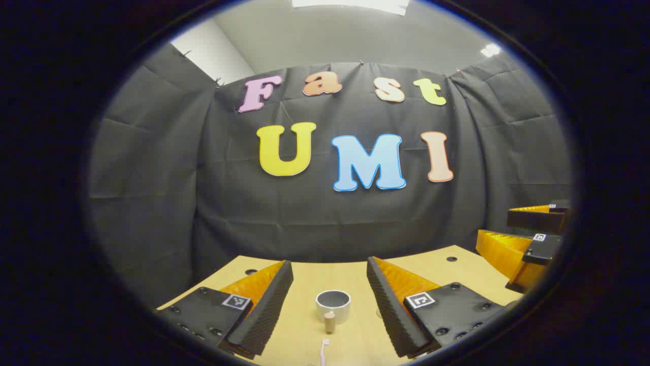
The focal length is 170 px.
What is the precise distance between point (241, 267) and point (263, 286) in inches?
28.86

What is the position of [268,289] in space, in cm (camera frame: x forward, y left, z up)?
(8.5, 3.9, -7.8)

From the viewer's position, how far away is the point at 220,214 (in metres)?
0.789

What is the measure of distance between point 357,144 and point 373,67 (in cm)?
72.5

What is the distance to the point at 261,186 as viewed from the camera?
79.1cm

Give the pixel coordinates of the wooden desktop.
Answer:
[304,325]

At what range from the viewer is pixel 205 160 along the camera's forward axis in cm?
80.1

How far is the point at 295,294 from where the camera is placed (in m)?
0.446

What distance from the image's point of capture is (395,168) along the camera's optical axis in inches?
30.13

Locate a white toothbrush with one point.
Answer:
[322,360]

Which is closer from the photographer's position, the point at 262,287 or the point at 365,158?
the point at 262,287

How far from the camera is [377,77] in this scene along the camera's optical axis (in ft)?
2.609

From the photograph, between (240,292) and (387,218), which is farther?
(387,218)

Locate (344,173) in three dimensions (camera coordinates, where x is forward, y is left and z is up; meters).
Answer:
(0.772, -0.087, 0.079)

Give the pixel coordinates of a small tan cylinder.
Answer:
(330, 322)

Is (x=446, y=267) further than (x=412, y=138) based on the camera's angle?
No

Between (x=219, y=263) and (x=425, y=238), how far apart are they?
1.264 metres

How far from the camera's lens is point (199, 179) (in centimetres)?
79.7

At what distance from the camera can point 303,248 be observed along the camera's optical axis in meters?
0.775

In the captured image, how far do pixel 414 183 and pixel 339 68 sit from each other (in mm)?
951
